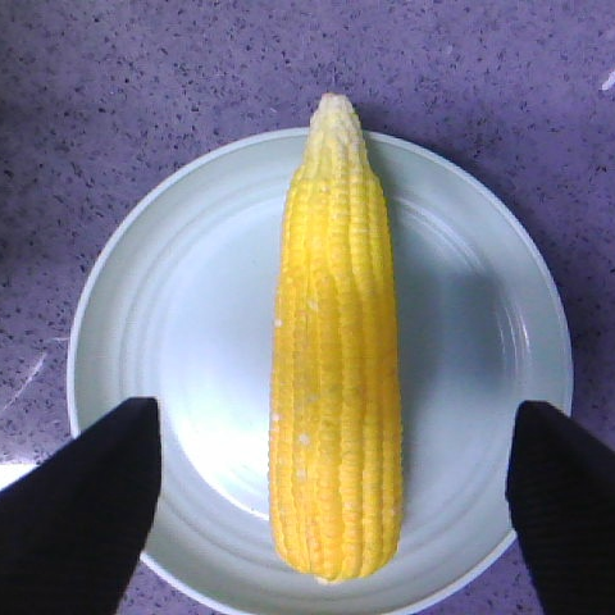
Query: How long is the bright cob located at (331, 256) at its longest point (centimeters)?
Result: 17.9 cm
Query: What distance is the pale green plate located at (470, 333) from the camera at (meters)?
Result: 0.268 m
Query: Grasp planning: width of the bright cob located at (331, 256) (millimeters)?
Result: 45 mm
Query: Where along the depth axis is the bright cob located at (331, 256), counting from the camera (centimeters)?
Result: 22.5 cm
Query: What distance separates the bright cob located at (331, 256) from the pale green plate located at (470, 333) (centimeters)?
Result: 7.8 cm
